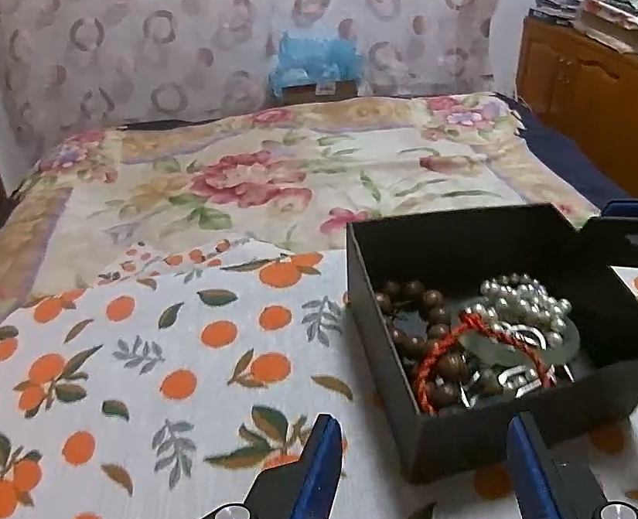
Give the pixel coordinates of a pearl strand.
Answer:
[524, 298]

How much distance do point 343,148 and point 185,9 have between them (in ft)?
3.714

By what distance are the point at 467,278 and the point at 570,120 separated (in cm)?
185.6

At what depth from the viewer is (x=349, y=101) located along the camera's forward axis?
1348 mm

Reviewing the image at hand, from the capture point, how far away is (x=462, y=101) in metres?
1.374

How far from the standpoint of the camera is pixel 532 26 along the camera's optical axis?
188.8 centimetres

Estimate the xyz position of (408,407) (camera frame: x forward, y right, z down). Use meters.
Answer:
(0.167, 0.032, 0.054)

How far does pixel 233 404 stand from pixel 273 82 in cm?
186.6

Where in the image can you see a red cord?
[447, 358]

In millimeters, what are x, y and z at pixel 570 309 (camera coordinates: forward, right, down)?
(247, 145, 28)

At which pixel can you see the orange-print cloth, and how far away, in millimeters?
(157,370), 256 millimeters

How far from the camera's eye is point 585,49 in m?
1.571

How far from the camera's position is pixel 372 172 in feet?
3.435

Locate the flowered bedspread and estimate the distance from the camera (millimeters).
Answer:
[288,176], 1055 millimeters

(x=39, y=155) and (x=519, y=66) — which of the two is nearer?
(x=39, y=155)

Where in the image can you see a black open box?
[531, 402]

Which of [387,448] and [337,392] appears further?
[337,392]

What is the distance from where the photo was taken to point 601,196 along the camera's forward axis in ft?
3.093

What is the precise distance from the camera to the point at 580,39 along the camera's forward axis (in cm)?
157.7

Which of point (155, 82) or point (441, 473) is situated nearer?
point (441, 473)

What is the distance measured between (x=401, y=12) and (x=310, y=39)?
1.336ft

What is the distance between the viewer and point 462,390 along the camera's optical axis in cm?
20.8
